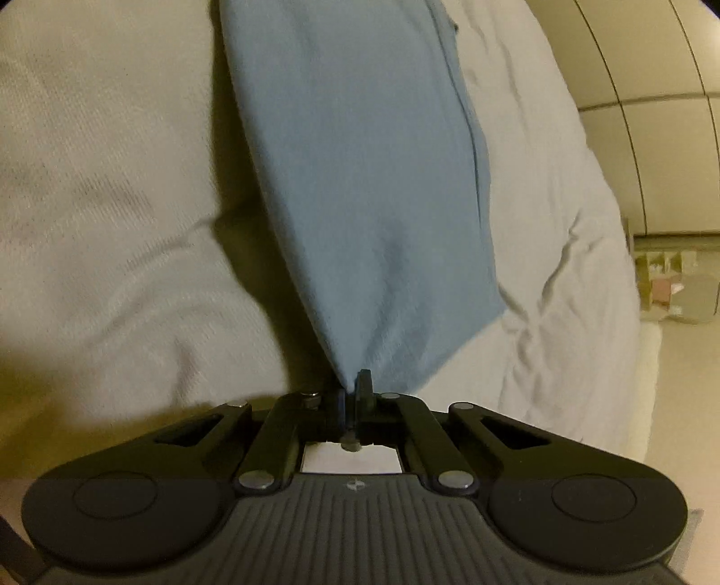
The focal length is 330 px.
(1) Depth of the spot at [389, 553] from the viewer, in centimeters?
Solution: About 4.0 centimeters
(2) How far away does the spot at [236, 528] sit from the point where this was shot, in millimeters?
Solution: About 42 millimeters
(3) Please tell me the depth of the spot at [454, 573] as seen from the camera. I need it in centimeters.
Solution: About 3.5 centimeters
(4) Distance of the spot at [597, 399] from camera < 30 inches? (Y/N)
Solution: Y
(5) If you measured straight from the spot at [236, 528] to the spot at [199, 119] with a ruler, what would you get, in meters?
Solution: About 0.152 meters
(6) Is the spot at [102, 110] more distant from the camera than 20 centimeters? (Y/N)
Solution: N
